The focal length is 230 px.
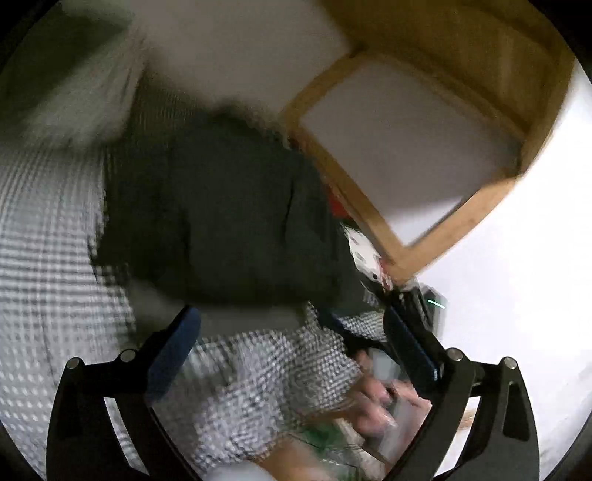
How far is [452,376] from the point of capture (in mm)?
50

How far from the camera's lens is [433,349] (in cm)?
6.4

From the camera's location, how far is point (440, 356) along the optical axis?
60mm

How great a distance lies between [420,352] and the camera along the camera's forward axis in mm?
66

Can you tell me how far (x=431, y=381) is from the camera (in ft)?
0.18

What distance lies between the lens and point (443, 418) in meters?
0.04
